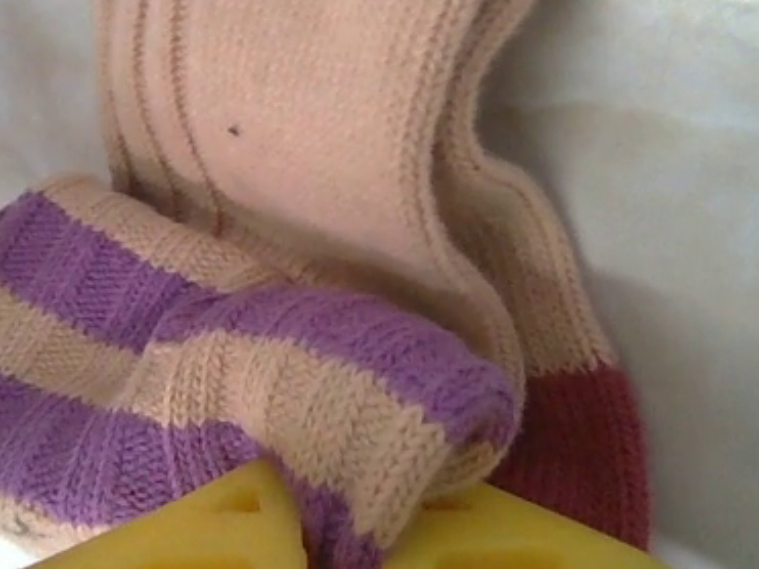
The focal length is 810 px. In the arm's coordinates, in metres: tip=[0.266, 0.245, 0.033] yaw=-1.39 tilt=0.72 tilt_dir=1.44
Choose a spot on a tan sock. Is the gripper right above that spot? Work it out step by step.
Tan sock: at (348, 7)
Going straight down, the gripper lands at: (445, 420)
Error right in the image ≈ -0.004 m
Error up in the image ≈ 0.056 m
Image right, in the arm's axes = (cos(yaw), sin(yaw)) = (cos(-1.39), sin(-1.39)) = (0.180, -0.984)
Image up, in the arm's axes = (-sin(yaw), cos(yaw)) = (0.984, 0.180)
Move = error right × image right + error up × image up = -0.004 × (0.180, -0.984) + 0.056 × (0.984, 0.180) = (0.054, 0.014) m
Goal = tip + move = (0.266, 0.245) + (0.054, 0.014) = (0.320, 0.259) m
Distance to move = √(0.054² + 0.014²) = 0.056 m
Lined up (within 0.02 m)? 0.056 ≥ 0.02, so no
